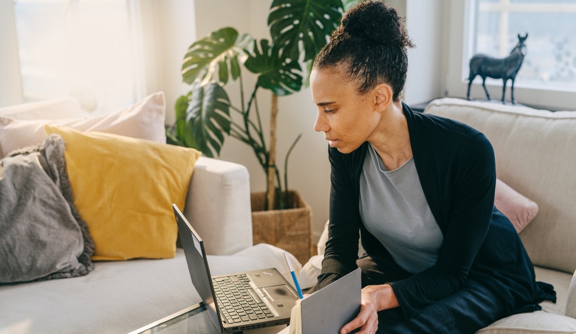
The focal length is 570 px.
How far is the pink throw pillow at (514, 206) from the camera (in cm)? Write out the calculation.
Edge pixels: (496, 180), (534, 217)
Actual size ≈ 14.8 cm
Size in the image = sqrt((534 - 496)^2 + (217 - 180)^2) = 53 px
Distance = focal length * actual size / size in the image = 570 * 14.8 / 53 = 159.2 cm
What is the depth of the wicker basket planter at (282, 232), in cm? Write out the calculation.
Edge pixels: (297, 192), (298, 260)
Actual size ≈ 29.0 cm
Size in the image = sqrt((298 - 297)^2 + (260 - 192)^2) = 68 px
Distance = focal length * actual size / size in the image = 570 * 29.0 / 68 = 243.1 cm
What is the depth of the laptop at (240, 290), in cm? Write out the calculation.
Edge pixels: (176, 222), (297, 298)
Actual size ≈ 30.7 cm
Size in the image = sqrt((297 - 176)^2 + (298 - 222)^2) = 143 px
Distance = focal length * actual size / size in the image = 570 * 30.7 / 143 = 122.4 cm
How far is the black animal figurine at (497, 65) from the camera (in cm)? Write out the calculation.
Edge pixels: (527, 33), (467, 99)
Actual size ≈ 33.9 cm
Size in the image = sqrt((527 - 467)^2 + (99 - 33)^2) = 89 px
Distance = focal length * actual size / size in the image = 570 * 33.9 / 89 = 217.1 cm
